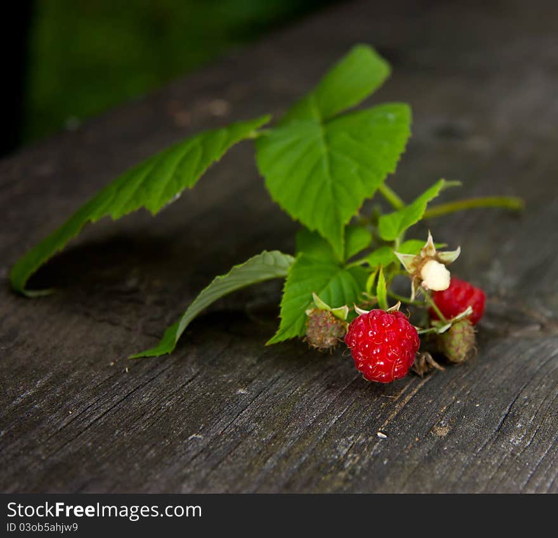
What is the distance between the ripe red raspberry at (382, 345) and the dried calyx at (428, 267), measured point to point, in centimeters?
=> I get 2.3 centimeters.
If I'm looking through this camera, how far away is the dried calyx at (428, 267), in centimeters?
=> About 28.4 centimeters from the camera.
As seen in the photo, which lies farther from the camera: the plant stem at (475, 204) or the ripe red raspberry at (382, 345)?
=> The plant stem is the farther one.
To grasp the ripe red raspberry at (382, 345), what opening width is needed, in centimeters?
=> Something like 1.8 centimeters.
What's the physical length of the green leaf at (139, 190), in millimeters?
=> Approximately 85 millimeters.
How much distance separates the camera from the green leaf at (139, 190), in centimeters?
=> Estimated at 32.7 centimeters.
